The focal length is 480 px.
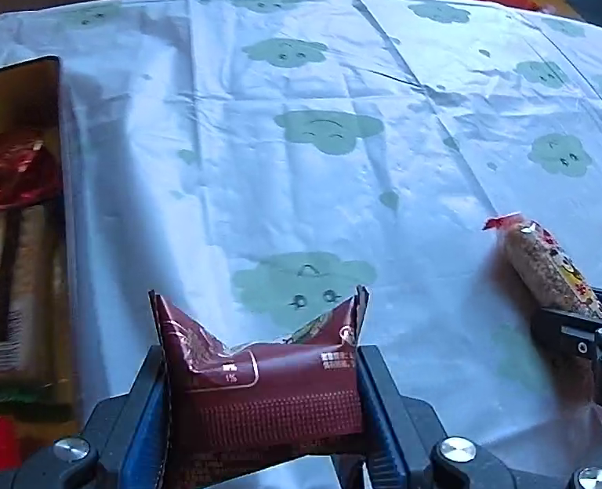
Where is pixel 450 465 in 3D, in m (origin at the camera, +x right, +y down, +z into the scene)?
(0.025, 0.037, 0.071)

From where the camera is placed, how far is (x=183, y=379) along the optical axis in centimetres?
9.4

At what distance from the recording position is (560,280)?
21.5cm

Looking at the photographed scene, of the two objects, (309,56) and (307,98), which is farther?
(309,56)

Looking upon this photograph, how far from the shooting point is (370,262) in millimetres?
243

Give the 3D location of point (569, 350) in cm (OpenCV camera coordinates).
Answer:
(12.3, 4.9, 19.2)

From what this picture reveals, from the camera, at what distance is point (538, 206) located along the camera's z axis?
284mm

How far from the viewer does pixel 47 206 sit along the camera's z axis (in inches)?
8.45

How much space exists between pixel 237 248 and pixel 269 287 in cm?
2.8

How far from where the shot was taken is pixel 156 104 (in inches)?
11.65

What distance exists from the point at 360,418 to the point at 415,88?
306 millimetres

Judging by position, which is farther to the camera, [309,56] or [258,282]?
[309,56]

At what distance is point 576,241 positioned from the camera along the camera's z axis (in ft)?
0.879

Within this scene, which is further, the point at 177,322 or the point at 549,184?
the point at 549,184

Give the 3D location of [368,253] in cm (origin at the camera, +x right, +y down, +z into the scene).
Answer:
(3.5, 0.5, 24.7)

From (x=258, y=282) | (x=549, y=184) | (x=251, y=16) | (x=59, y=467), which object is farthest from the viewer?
(x=251, y=16)

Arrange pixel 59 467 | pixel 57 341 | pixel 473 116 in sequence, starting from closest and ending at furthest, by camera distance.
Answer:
pixel 59 467
pixel 57 341
pixel 473 116

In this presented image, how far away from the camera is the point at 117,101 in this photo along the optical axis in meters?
0.291

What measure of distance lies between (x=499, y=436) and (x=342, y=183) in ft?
0.533

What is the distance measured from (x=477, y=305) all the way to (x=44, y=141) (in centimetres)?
24.9

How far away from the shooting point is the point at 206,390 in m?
0.092

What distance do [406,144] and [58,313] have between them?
23.0cm

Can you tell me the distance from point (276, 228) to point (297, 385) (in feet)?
0.528
